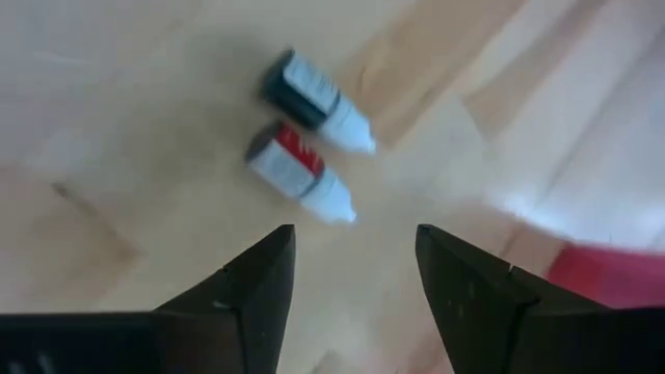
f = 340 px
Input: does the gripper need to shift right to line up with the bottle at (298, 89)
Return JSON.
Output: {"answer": false}
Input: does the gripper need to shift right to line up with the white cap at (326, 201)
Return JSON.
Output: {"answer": false}
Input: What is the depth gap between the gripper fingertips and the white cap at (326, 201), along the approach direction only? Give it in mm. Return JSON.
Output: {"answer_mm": 19}
